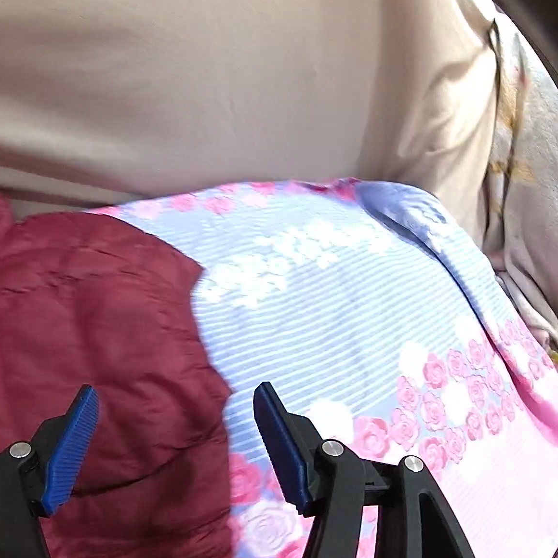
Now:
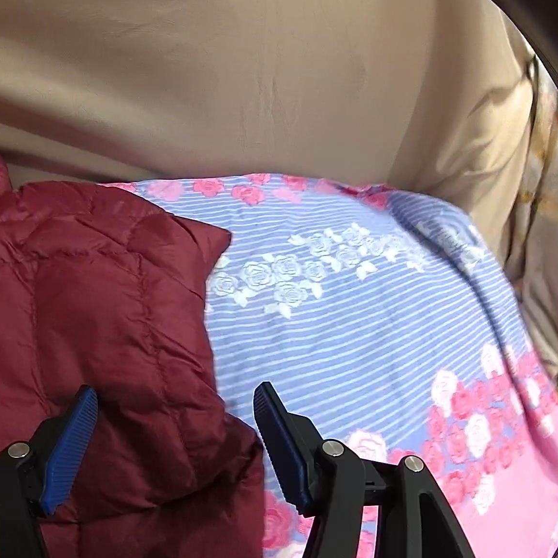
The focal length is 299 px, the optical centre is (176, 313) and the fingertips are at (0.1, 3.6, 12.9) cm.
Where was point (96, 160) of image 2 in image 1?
[84, 190]
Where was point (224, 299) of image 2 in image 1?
[197, 298]
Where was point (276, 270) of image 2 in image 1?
[244, 269]
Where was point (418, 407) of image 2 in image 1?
[384, 377]
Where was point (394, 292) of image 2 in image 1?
[355, 276]
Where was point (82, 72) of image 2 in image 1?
[62, 117]
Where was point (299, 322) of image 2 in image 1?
[263, 311]
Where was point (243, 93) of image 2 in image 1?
[204, 115]
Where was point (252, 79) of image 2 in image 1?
[210, 101]
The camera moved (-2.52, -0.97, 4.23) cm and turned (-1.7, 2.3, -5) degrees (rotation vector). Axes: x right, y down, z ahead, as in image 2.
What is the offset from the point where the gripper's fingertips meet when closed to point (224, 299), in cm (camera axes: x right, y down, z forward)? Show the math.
In image 1: (197, 298)
Lens distortion: small
Without the rotation = (197, 298) rotated by (1.7, -2.3, 5) degrees = (187, 291)
Shift in x = 187 − 224 = -37 px
Pixels from centre = 187 − 176 = 11 px
Depth = (focal length × move right − pixels from centre × move ahead) / shift = (299 × (-2.52) − 11 × 4.23) / (-37) = (-753.48 − 46.53) / (-37) = -800.01 / (-37) = 21.6 cm
Right of the camera = (x − centre x) × depth / focal length = (224 − 176) × 21.6 / 299 = 3.5 cm
Down from the camera = (y − centre y) × depth / focal length = (299 − 313) × 21.6 / 299 = -1.0 cm
From the fingertips = (right, down, depth) − fingertips = (3.5, -1.0, 21.6) − (0.1, 3.6, 12.9) = (3.4, -4.6, 8.7) cm
Is that point where the fingertips would close? no
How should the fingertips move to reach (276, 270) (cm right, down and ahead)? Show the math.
In image 1: (244, 269)
Lens distortion: too large to triangulate
Depth ≈ 22.6 cm
Right of the camera ≈ 7.9 cm
Down from the camera ≈ -3.5 cm
From the fingertips = (right, down, depth) − fingertips = (7.9, -3.5, 22.6) − (0.1, 3.6, 12.9) = (7.8, -7.1, 9.7) cm
Is that point where the fingertips would close? no
